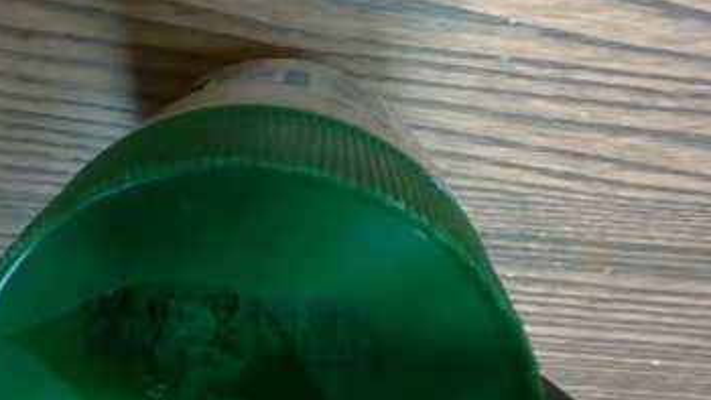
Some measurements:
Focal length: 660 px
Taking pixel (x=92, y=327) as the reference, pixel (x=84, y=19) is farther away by 7.0 centimeters.
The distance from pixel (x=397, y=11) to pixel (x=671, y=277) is 12.1 centimeters.
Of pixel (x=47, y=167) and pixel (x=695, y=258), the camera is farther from pixel (x=695, y=258).
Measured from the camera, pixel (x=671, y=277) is 21.3 centimeters away.
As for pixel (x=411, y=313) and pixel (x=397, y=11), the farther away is pixel (x=397, y=11).
